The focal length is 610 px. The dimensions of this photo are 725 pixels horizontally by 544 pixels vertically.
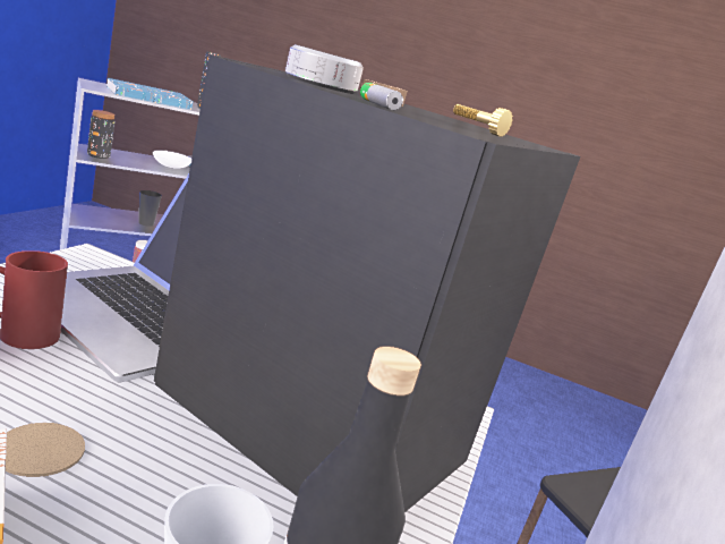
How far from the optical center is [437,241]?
0.55 m

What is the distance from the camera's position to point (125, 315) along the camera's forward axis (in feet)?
3.12

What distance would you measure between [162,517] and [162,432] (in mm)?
140

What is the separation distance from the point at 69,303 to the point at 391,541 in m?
0.74

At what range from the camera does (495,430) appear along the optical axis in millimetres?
2798

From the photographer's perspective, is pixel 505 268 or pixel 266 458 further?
pixel 266 458

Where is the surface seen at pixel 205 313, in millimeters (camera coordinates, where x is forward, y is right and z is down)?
(741, -192, 50)

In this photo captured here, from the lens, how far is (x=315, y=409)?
654 millimetres

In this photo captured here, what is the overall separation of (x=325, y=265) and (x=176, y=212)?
24.01 inches

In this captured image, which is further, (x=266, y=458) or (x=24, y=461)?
(x=266, y=458)

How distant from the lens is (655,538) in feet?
2.32

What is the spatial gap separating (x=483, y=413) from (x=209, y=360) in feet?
1.19

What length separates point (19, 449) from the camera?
63.8cm

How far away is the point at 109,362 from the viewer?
2.687 ft

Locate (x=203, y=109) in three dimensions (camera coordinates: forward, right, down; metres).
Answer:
(0.703, -0.184, -0.188)

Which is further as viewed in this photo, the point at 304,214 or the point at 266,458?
the point at 266,458

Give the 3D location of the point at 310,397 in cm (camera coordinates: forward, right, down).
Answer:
(65.6, -5.6, 13.5)

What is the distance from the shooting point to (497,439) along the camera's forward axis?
2.73 m

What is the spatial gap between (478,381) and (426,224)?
26.8 centimetres

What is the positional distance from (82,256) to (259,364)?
24.73 inches

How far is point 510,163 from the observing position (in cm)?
54.8
